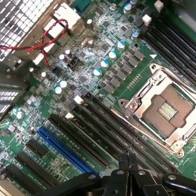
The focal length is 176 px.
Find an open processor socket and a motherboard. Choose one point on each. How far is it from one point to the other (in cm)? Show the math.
Open processor socket: pixel (168, 109), depth ≈ 20.8 cm
Motherboard: pixel (106, 67), depth ≈ 20.0 cm
Difference across the image ≈ 8.7 cm
Depth difference = 20.8 - 20.0 = 0.8 cm
Straight-line distance = sqrt(difference across the image^2 + depth difference^2) = sqrt(8.7^2 + 0.8^2) = 8.7 cm
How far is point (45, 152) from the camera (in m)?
0.20
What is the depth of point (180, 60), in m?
0.20
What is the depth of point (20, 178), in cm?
20.4
